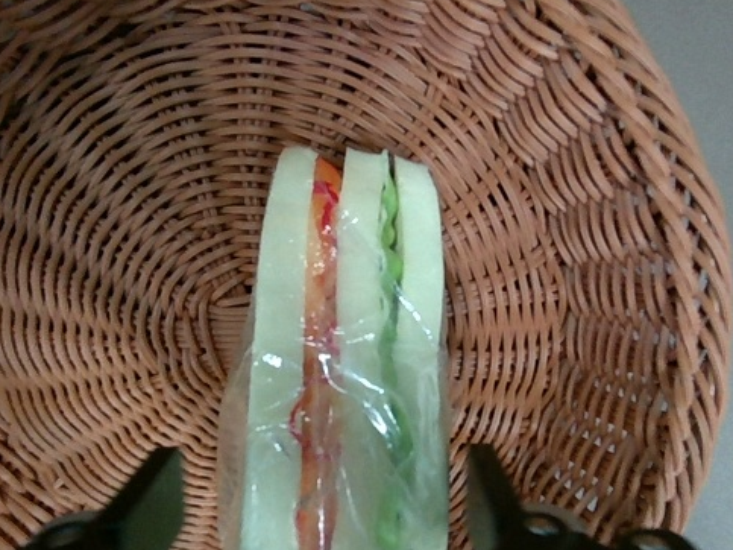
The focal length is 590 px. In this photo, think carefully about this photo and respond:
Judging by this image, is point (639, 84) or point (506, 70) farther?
point (506, 70)

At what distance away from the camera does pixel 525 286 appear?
0.202m

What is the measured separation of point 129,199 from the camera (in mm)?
205

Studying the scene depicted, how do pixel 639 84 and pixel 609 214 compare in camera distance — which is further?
pixel 609 214

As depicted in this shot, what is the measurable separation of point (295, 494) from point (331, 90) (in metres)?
0.123

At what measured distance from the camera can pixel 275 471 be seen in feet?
0.427

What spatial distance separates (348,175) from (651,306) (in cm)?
9.8

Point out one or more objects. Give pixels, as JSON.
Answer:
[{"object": "clear-wrapped triangular white-bread sandwich", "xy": [336, 403]}]

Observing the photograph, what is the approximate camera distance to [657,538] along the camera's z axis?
106 mm

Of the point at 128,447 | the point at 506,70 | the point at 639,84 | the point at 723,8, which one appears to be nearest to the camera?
the point at 639,84

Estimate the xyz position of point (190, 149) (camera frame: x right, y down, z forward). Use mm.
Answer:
(-59, -42, 201)

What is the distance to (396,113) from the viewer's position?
19.3cm

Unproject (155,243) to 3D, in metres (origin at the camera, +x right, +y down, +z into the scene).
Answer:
(-0.072, -0.011, 0.208)

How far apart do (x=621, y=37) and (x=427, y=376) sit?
0.325 feet

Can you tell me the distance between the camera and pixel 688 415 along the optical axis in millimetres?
165

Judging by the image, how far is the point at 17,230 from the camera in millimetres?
209

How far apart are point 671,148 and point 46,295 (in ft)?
0.682

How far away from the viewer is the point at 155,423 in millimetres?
224
